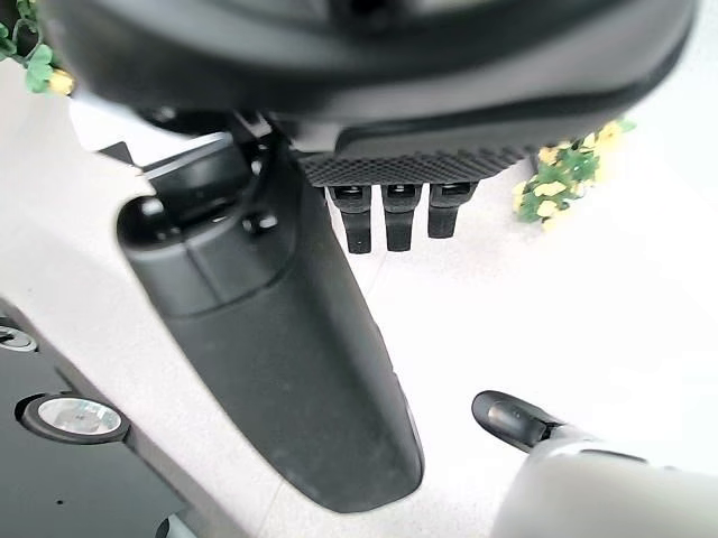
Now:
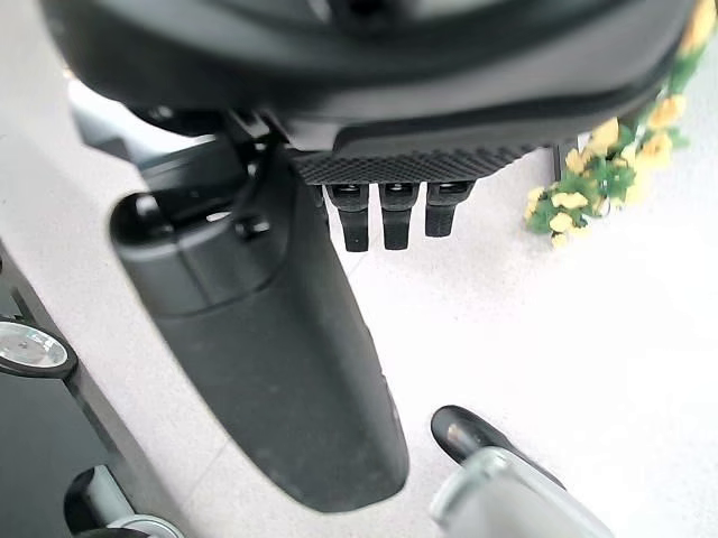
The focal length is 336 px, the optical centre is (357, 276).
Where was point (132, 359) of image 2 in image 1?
[183, 409]
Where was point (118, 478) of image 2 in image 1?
[190, 524]
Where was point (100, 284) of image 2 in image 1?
[138, 347]
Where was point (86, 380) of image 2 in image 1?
[142, 439]
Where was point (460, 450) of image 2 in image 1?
[502, 428]
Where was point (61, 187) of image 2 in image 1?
[84, 267]
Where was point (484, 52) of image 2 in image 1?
on the gripper
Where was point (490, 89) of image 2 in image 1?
on the gripper
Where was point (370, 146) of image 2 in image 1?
on the gripper
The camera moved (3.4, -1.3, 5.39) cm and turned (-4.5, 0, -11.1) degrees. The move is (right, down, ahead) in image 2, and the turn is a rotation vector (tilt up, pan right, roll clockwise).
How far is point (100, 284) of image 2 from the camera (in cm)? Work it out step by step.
Same point in image 1: (138, 347)
Lens distortion: small
Without the rotation = (138, 347) rotated by (4.5, 0, 11.1) degrees = (133, 277)
Disparity in x = 133 - 100 = 33 px
Pixels from centre = 133 - 357 = -224 px
Depth = (focal length * move right - pixels from centre * move ahead) / disparity = (336 * 3.4 - (-224) * 5.39) / 33 = (1142.4 - (-1207.36)) / 33 = 2349.76 / 33 = 71.2 cm
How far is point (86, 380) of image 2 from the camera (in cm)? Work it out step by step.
Same point in image 1: (142, 439)
Lens distortion: small
Without the rotation = (142, 439) rotated by (4.5, 0, 11.1) degrees = (124, 365)
Disparity in x = 124 - 86 = 38 px
Pixels from centre = 124 - 357 = -233 px
Depth = (focal length * move right - pixels from centre * move ahead) / disparity = (336 * 3.4 - (-233) * 5.39) / 38 = (1142.4 - (-1255.87)) / 38 = 2398.27 / 38 = 63.1 cm
